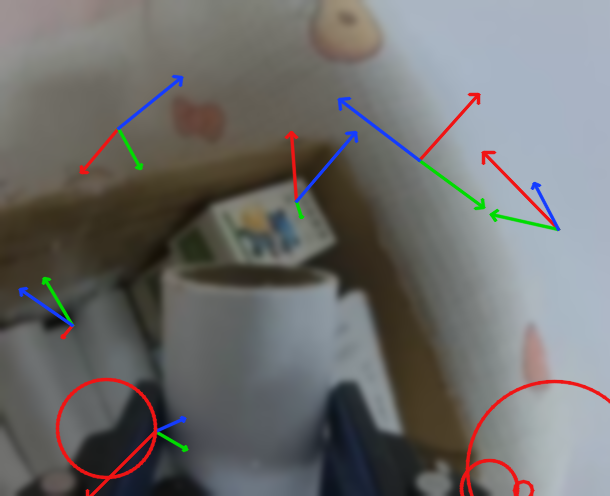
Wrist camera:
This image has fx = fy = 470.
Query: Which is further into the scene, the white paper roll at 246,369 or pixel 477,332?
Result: pixel 477,332
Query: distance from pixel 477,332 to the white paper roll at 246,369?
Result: 228mm
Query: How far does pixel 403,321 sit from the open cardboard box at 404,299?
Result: 14mm
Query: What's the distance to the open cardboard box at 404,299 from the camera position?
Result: 292mm
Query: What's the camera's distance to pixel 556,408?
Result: 306mm
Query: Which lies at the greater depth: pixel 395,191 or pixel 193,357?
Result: pixel 395,191
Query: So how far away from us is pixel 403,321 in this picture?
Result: 293mm
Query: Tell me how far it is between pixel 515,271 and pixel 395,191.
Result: 106mm
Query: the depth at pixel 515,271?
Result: 307mm
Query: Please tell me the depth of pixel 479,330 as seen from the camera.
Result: 287mm
